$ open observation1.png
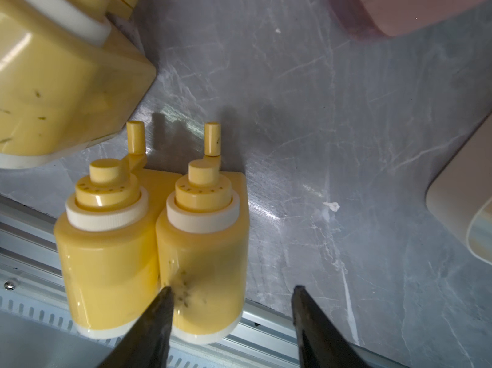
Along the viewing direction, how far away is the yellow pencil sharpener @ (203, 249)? Roughly 3.4 inches from the viewpoint.
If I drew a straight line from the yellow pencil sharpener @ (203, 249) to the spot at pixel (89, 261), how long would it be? They're about 2.0 inches apart.
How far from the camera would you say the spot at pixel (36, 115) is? That's 2.8 inches.
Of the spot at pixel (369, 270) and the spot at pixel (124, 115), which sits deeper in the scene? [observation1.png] The spot at pixel (369, 270) is deeper.
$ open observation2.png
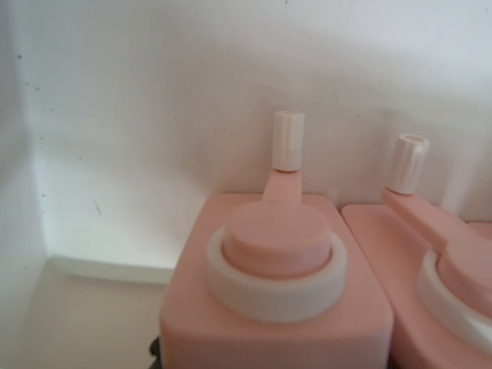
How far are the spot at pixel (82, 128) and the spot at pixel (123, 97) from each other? About 0.8 inches apart.
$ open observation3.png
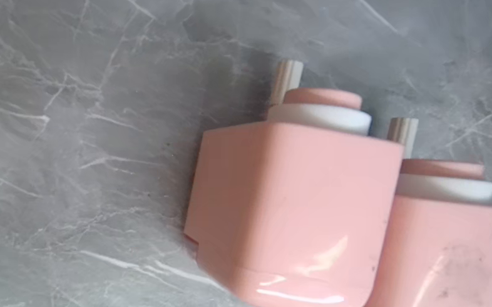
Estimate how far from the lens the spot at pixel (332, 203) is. 6.6 inches, roughly.
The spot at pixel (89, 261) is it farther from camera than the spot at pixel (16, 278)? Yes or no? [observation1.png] No
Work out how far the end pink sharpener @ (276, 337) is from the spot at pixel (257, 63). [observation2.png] Approximately 3.5 inches.
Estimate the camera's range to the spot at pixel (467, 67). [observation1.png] Roughly 5.5 inches from the viewpoint.
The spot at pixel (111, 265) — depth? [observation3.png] I'd estimate 8.3 inches.
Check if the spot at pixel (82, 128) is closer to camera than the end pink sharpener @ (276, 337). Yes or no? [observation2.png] No
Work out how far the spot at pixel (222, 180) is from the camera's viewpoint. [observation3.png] 7.3 inches, roughly.
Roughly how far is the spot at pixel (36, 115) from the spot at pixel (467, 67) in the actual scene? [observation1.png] I get 9.3 inches.
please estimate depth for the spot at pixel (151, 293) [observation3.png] Its depth is about 8.6 inches.
